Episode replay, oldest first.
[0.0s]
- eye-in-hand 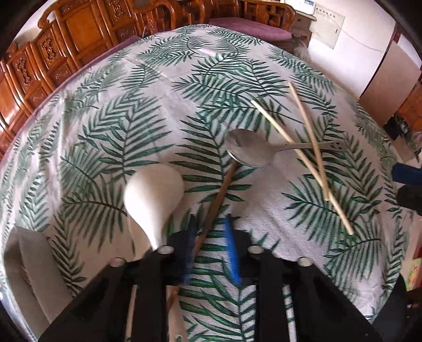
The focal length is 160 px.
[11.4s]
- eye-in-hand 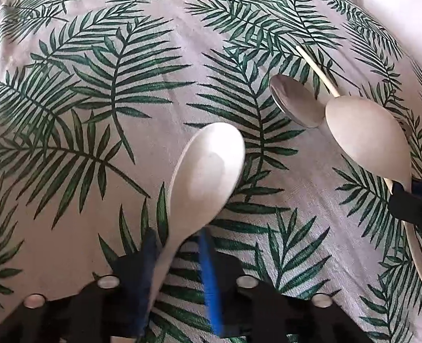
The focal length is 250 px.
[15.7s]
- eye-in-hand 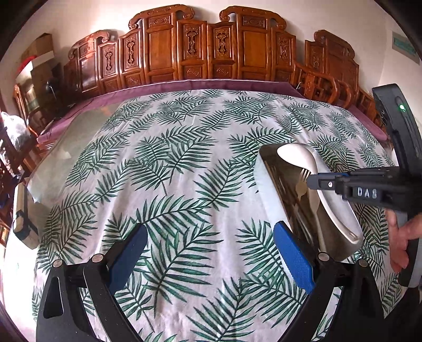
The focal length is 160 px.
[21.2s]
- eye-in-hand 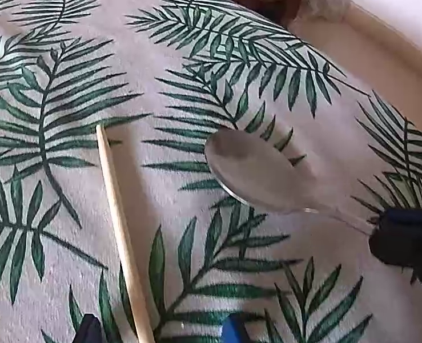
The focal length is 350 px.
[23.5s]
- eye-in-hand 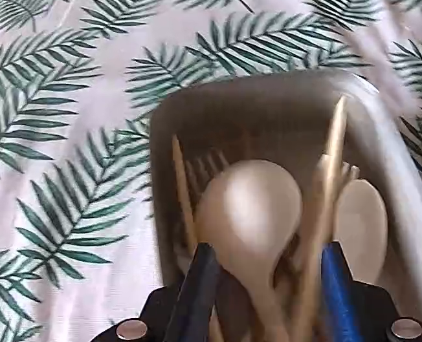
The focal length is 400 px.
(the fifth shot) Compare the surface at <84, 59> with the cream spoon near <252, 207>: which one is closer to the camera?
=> the cream spoon near <252, 207>
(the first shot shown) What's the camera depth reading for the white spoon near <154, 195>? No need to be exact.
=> 0.12 metres
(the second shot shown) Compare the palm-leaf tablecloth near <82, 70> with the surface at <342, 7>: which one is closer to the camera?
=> the palm-leaf tablecloth near <82, 70>
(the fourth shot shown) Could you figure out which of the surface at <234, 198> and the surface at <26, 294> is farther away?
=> the surface at <234, 198>
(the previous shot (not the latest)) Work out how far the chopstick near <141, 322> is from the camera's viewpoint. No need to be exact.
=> 0.12 metres
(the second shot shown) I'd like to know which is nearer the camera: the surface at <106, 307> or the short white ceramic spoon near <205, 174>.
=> the surface at <106, 307>
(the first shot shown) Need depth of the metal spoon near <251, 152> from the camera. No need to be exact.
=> 0.14 metres
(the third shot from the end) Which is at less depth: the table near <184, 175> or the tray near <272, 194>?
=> the tray
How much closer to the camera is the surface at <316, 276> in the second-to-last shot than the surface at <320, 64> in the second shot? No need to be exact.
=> 0.06 metres
